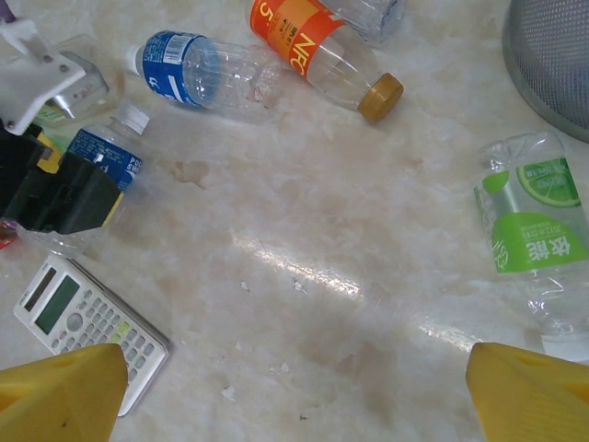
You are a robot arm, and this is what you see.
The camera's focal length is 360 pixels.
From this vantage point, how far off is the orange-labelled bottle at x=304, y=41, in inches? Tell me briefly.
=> Along the camera's viewing axis, the orange-labelled bottle at x=304, y=41 is 12.0 in out.
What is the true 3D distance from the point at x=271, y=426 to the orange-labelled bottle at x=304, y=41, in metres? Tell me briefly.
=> The point at x=271, y=426 and the orange-labelled bottle at x=304, y=41 are 0.333 m apart.
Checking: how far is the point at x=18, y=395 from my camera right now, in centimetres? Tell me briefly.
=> The point at x=18, y=395 is at a depth of 7.0 cm.
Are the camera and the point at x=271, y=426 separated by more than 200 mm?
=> yes
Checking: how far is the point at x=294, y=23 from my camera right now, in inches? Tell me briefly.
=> The depth of the point at x=294, y=23 is 12.1 in.
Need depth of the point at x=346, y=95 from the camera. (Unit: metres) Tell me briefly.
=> From the viewpoint of this photo, the point at x=346, y=95 is 0.323 m away.
